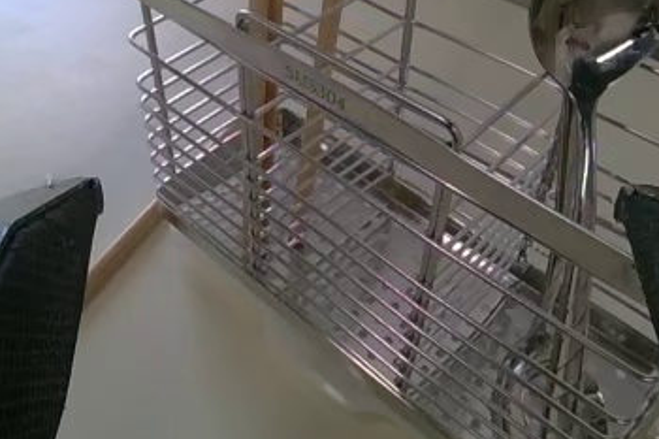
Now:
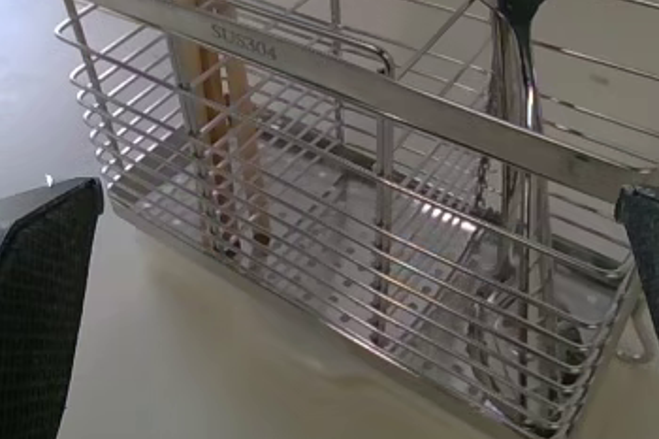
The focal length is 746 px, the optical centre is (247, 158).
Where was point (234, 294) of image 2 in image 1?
[265, 312]
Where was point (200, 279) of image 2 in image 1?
[235, 291]
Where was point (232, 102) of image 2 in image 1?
[288, 133]
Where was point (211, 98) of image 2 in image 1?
[270, 128]
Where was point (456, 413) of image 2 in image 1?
out of view
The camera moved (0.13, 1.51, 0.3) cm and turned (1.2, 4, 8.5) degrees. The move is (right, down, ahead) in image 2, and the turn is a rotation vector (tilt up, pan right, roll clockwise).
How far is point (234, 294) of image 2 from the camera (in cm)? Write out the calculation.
Match in image 1: (265, 312)
Lens distortion: small
Without the rotation = (265, 312) rotated by (-1.2, -4, -8.5) degrees = (237, 328)
Disparity in y = 328 − 294 = 34 px
Pixels from centre = 328 − 158 = 170 px
Depth = (focal length × move down − pixels from centre × move ahead) / disparity = (746 × 1.51 − 170 × 0.3) / 34 = (1126.46 − 51) / 34 = 1075.46 / 34 = 31.6 cm
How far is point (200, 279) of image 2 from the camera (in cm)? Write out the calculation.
Match in image 1: (235, 291)
Lens distortion: small
Without the rotation = (235, 291) rotated by (-1.2, -4, -8.5) degrees = (204, 312)
Disparity in y = 312 − 279 = 33 px
Pixels from centre = 312 − 158 = 154 px
Depth = (focal length × move down − pixels from centre × move ahead) / disparity = (746 × 1.51 − 154 × 0.3) / 33 = (1126.46 − 46.2) / 33 = 1080.26 / 33 = 32.7 cm
